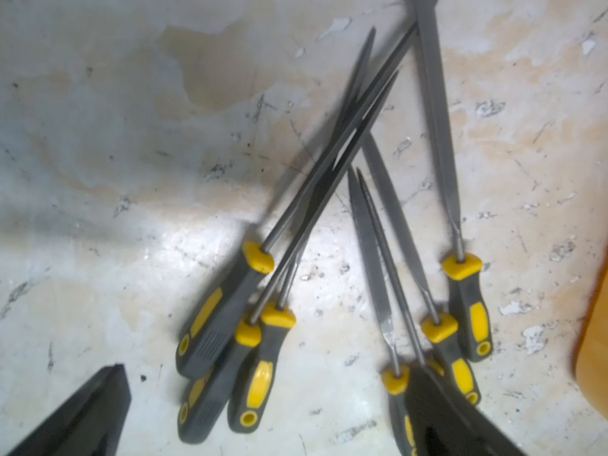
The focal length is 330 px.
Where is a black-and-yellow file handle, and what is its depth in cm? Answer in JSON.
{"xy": [211, 327], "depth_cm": 13.6}
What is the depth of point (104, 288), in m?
0.139
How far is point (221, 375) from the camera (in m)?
0.146
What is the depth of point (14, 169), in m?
0.119
